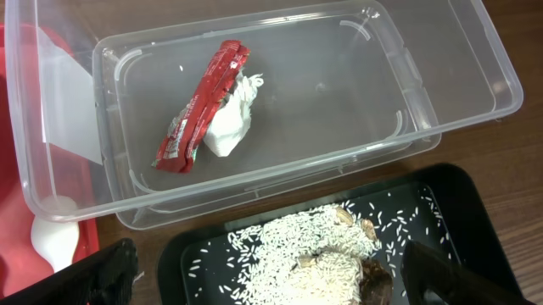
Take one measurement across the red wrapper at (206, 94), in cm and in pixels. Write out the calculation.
Real size ≈ 12.9 cm
Opposite edges: (168, 170), (234, 41)
Size in the image = √((234 - 168)² + (170 - 41)²) = 145 px
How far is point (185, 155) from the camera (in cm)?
20.4
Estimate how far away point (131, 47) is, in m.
0.266
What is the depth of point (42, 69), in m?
0.167
